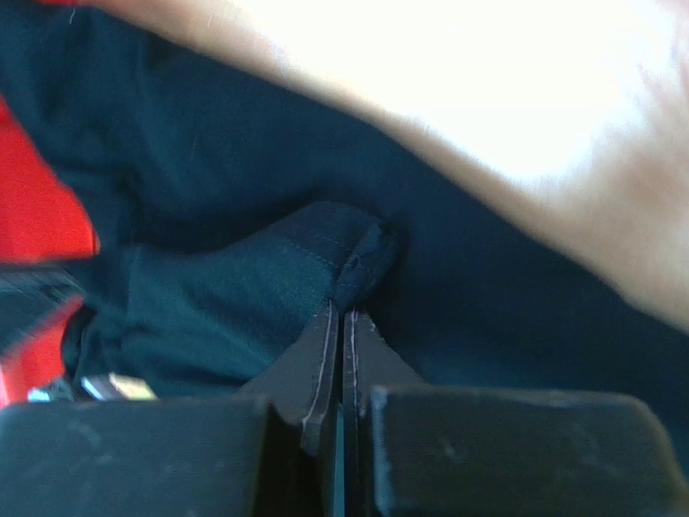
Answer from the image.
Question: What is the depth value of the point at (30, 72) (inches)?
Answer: The point at (30, 72) lies at roughly 7.8 in from the camera.

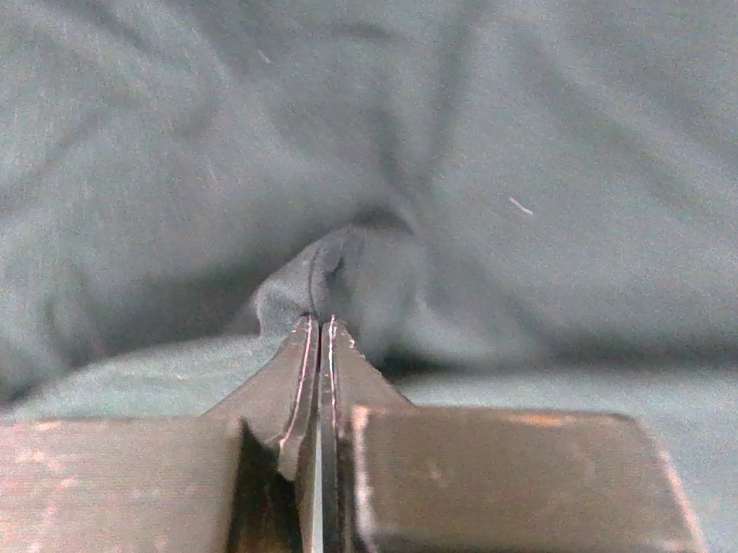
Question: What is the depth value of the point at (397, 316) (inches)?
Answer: The point at (397, 316) lies at roughly 7.4 in from the camera.

